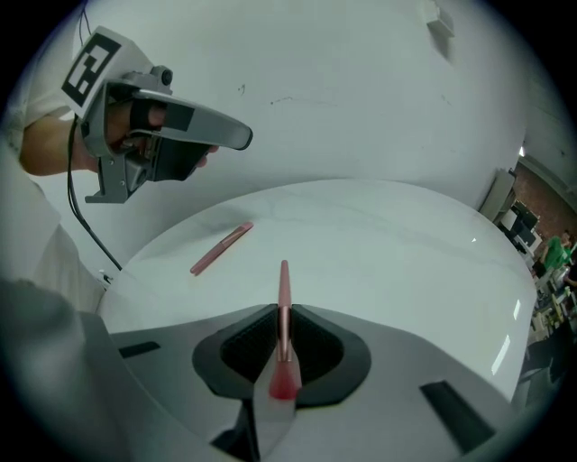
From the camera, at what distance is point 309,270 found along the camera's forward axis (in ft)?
0.59

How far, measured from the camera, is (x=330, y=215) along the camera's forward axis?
26.9 cm

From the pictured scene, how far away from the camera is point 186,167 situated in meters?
0.10

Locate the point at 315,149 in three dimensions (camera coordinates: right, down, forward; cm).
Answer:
(7.2, -21.1, 29.2)

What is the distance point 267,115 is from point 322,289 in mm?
342

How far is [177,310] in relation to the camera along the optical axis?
14.2 cm

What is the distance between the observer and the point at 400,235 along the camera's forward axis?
21.6 centimetres

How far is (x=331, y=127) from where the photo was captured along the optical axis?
0.26m

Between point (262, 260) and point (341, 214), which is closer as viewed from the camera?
point (262, 260)

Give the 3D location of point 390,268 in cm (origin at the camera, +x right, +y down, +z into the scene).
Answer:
(15.4, 4.6, 17.0)

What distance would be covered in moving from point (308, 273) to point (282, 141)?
0.940 feet

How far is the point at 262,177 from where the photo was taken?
0.33m

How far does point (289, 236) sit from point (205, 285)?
15.0 cm

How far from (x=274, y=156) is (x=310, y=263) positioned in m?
0.26

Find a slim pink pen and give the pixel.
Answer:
[284, 284]

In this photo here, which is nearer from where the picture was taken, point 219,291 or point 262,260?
point 219,291

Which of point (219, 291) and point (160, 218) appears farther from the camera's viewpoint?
point (160, 218)

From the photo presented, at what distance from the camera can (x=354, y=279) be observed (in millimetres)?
165
